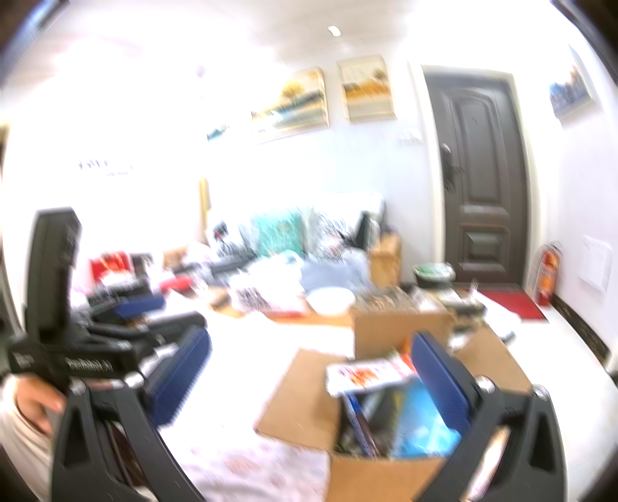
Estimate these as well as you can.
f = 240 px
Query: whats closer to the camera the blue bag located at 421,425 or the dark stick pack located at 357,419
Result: the blue bag
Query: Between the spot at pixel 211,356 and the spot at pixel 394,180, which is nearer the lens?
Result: the spot at pixel 211,356
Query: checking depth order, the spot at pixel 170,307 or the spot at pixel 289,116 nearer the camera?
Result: the spot at pixel 170,307
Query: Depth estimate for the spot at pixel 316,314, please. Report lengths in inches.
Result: 27.0 inches
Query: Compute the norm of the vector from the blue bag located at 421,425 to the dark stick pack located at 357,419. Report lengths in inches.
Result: 2.5 inches
